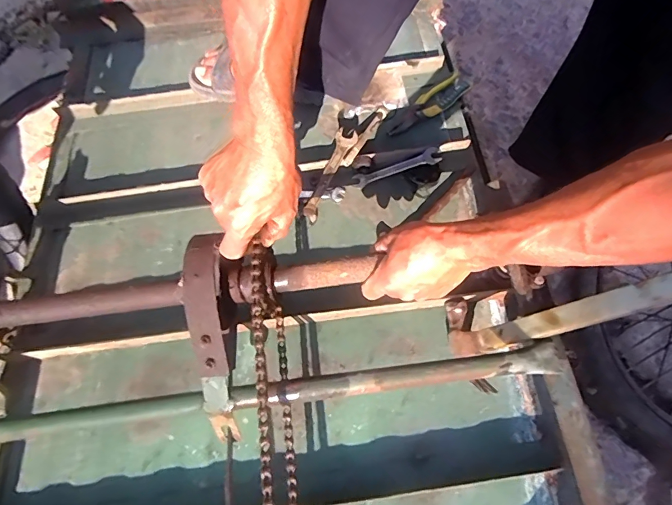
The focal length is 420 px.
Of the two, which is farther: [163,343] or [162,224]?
[162,224]

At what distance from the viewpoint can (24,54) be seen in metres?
1.200

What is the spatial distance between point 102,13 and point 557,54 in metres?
1.125

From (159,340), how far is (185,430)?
12.6 cm

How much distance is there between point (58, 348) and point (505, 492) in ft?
2.031

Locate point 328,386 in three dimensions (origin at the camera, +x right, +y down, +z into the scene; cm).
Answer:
(-0.6, 14.4, 45.7)

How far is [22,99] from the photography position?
113.0cm

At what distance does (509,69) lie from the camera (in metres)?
1.131

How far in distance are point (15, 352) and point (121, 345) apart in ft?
0.464

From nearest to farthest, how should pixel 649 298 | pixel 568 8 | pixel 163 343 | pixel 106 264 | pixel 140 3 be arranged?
pixel 649 298 → pixel 163 343 → pixel 106 264 → pixel 140 3 → pixel 568 8

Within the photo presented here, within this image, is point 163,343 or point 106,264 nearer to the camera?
point 163,343

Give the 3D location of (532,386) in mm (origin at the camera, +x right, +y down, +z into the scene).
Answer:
(269, 182, 559)

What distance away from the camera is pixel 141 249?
0.685 meters

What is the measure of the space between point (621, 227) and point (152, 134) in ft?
2.496

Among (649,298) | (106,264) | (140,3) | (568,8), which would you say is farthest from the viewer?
(568,8)

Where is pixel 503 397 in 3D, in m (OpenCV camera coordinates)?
(0.227, 0.195, 0.556)

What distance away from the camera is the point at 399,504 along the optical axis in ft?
1.685

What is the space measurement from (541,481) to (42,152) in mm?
1289

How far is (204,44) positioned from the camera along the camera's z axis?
87.4cm

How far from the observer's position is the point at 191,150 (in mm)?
766

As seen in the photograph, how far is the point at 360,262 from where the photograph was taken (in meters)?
0.475

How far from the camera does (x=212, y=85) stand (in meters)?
0.745

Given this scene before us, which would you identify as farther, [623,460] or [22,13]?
[22,13]
